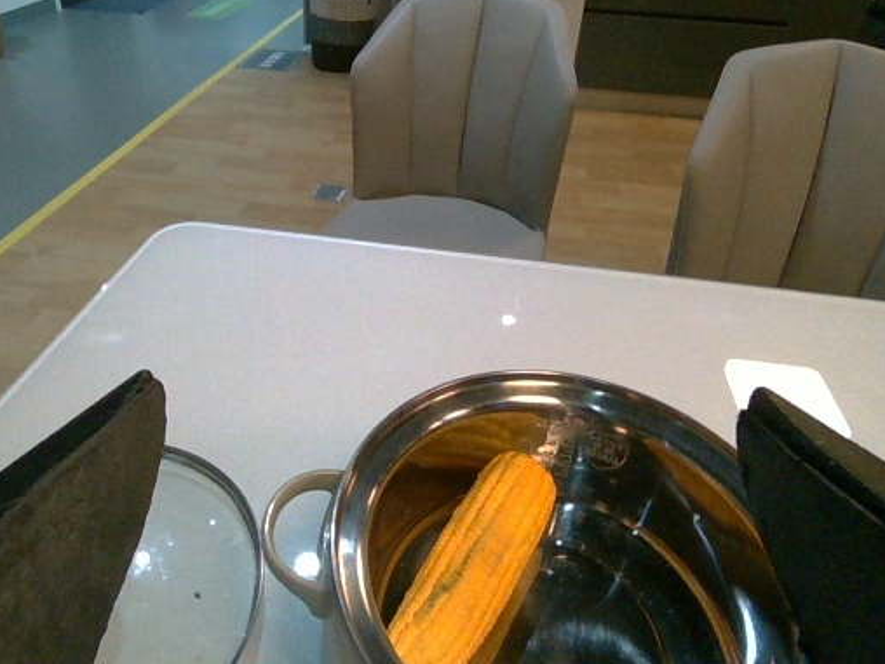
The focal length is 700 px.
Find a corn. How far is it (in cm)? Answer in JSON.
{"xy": [466, 581], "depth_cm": 35.8}
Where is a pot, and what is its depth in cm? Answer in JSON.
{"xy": [652, 569], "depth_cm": 40.2}
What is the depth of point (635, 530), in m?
0.408
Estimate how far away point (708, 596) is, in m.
0.371
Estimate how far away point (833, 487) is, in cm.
8.1
